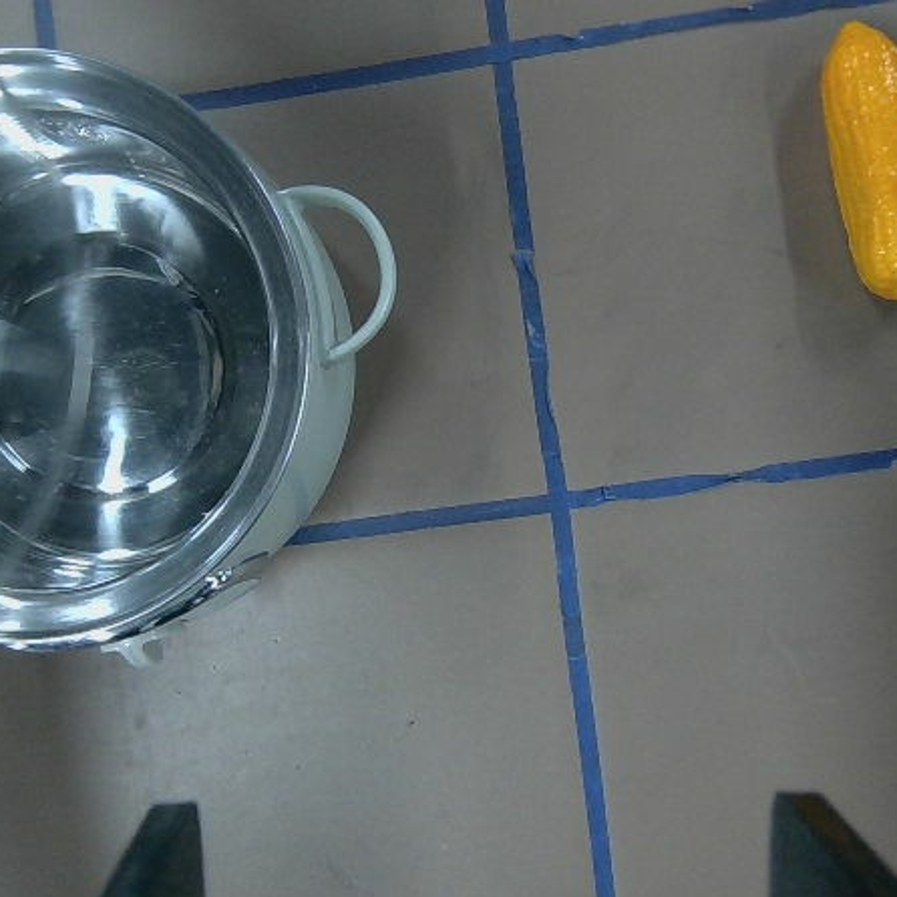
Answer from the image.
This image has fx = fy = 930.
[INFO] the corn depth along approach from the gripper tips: 296mm
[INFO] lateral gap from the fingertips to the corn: 215mm right
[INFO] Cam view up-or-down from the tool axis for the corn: up
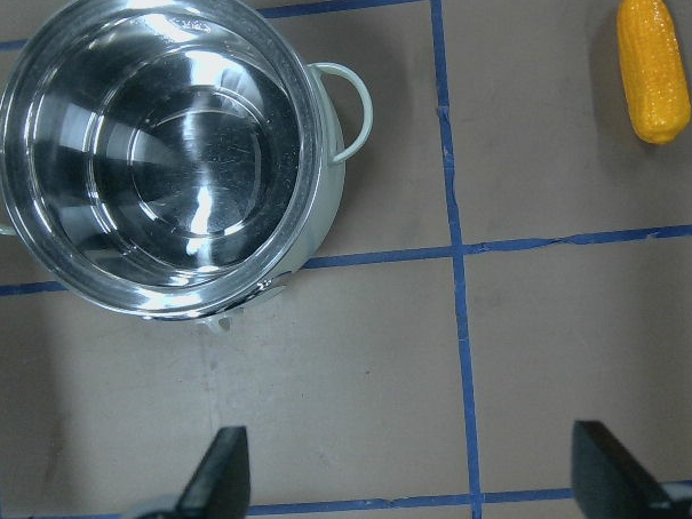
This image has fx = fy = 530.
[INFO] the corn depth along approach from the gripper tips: 296mm
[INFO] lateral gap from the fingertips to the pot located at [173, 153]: 186mm left
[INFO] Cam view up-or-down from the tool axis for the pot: up
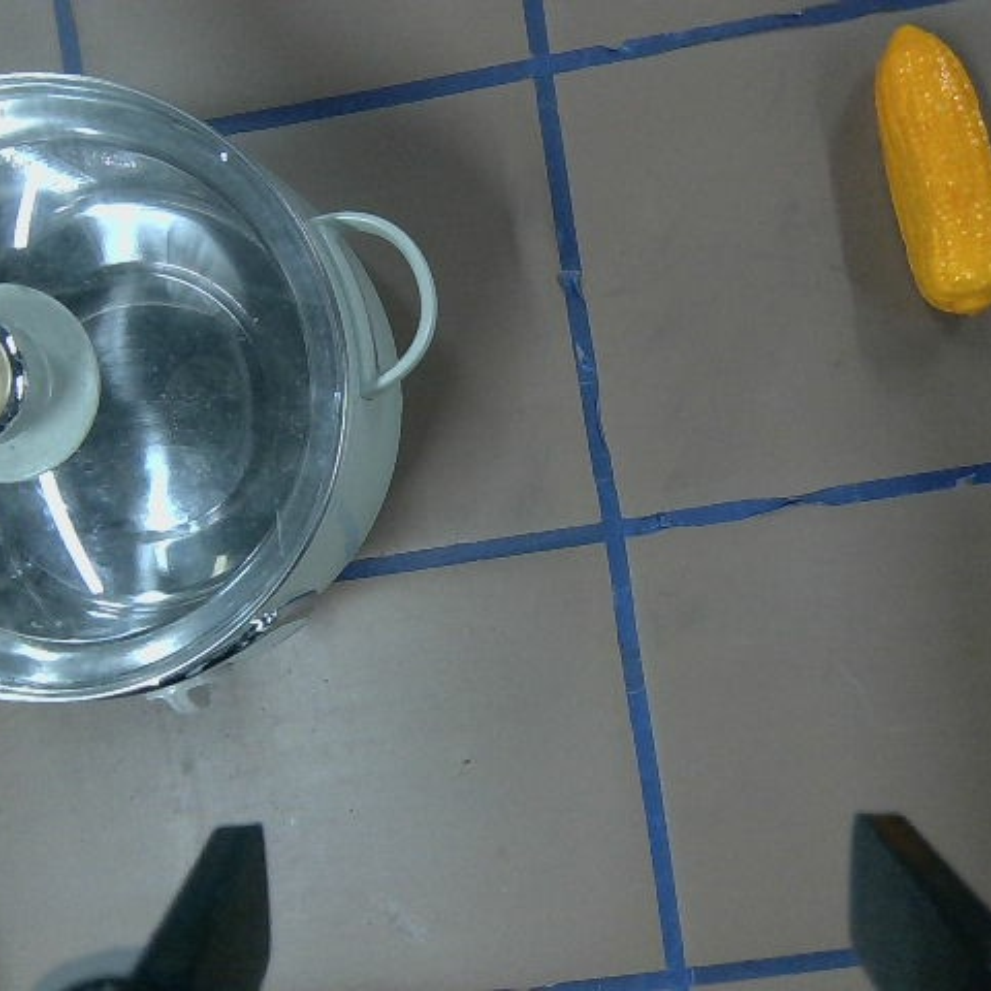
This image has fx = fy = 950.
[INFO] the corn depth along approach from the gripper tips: 292mm
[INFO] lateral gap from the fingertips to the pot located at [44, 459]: 173mm left
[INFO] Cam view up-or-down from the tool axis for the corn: up
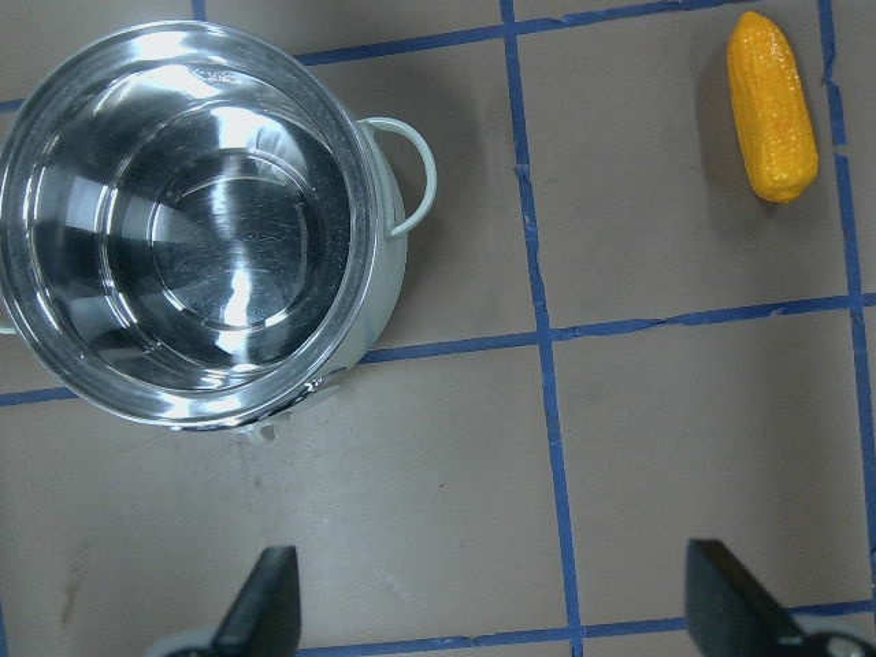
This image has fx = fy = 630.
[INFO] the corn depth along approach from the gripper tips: 296mm
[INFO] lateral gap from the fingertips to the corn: 219mm right
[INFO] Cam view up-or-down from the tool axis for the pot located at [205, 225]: up
